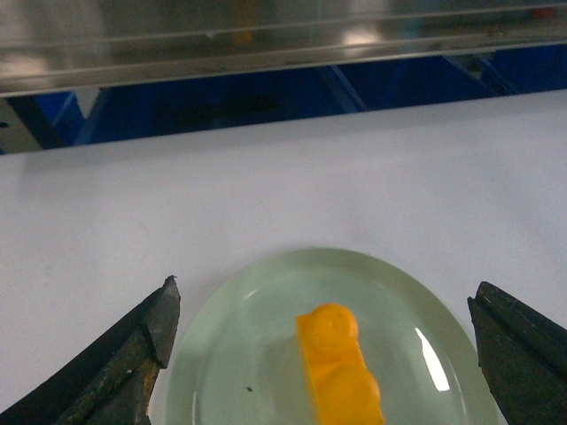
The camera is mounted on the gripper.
- Measure the sideways offset of the glossy yellow block from the jaws. I need it in mm.
= right 16
- How far must the end effector travel sideways and vertically to aim directly at the pale green plate (mm)?
= left 40, down 119
- Moving forward 10 millimeters along where it's aimed, does the hand stay short of the glossy yellow block? True or false?
= true
